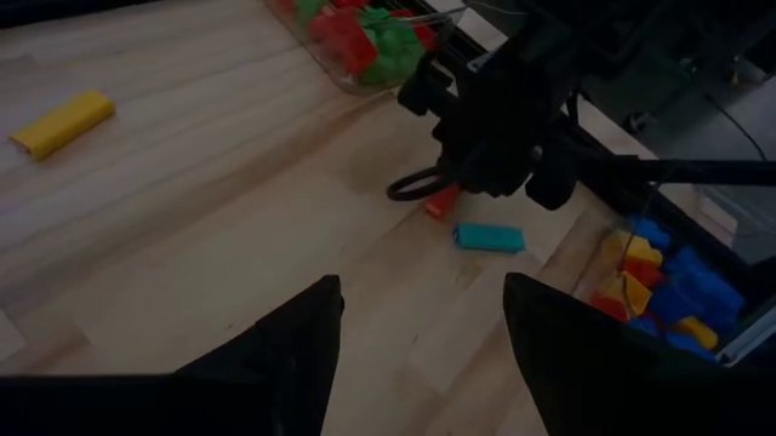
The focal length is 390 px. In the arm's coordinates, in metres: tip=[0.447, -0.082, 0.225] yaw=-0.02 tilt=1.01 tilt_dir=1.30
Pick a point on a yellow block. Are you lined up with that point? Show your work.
Yellow block: at (44, 137)
Where the gripper would land, going straight down: (292, 413)
Error right in the picture ~ -0.227 m
Error up in the picture ~ 0.189 m
Picture right, in the arm's axes = (cos(yaw), sin(yaw)) = (cos(-0.02), sin(-0.02)) = (1.000, -0.020)
Picture up, in the arm's axes = (-sin(yaw), cos(yaw)) = (0.020, 1.000)
Move = error right * picture right + error up * picture up = -0.227 * (1.000, -0.020) + 0.189 * (0.020, 1.000) = (-0.223, 0.194) m
Target = tip + move = (0.447, -0.082) + (-0.223, 0.194) = (0.224, 0.112) m
Distance to move = sqrt((-0.223)**2 + 0.194**2) = 0.296 m
Lined up (within 0.02 m)? 0.296 >= 0.02, so no
